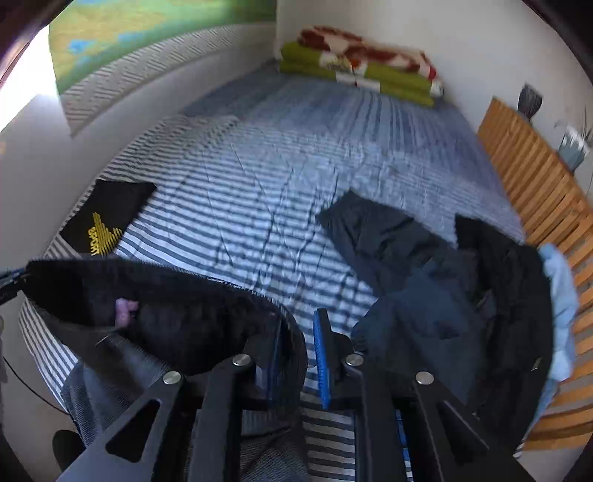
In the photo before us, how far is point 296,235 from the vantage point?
39.1cm

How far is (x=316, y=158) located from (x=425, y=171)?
29.3 cm

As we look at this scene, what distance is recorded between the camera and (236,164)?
486mm

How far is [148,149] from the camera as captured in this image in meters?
0.538

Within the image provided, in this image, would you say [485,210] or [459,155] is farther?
[459,155]

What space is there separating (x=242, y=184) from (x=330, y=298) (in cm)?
28.9

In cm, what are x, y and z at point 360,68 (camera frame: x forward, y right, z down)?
(73.2, 28.8, -82.6)

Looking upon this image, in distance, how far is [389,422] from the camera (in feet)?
0.151

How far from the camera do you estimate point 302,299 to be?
33.7cm

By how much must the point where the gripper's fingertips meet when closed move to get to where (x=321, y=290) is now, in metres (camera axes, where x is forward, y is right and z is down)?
(0.214, 0.038, 0.017)

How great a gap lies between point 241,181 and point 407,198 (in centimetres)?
35.9

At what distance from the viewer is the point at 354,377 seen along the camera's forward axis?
7.0 centimetres

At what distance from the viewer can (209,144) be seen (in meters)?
0.531

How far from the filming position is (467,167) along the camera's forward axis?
1.801ft

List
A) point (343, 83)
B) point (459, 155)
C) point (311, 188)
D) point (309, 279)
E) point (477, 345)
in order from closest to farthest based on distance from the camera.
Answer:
point (477, 345)
point (309, 279)
point (311, 188)
point (459, 155)
point (343, 83)

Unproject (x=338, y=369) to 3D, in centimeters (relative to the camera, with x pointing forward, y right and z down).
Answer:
(7.4, 1.6, 4.1)

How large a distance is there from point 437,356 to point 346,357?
196 mm

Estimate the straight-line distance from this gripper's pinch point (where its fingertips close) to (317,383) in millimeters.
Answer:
202

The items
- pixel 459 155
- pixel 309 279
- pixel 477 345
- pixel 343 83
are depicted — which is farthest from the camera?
pixel 343 83

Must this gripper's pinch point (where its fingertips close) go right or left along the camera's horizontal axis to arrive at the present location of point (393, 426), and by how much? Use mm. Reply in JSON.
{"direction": "right", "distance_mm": 25}

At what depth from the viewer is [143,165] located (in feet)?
1.639

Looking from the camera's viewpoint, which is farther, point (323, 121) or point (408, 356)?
point (323, 121)

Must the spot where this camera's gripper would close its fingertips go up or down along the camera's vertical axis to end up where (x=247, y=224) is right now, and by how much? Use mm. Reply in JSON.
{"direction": "up", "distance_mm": 91}

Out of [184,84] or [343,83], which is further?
[343,83]

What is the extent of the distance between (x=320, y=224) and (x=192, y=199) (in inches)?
10.40

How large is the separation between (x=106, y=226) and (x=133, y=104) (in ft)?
1.433

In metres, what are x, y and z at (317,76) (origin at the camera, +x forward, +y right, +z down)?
(0.843, 0.104, -0.842)
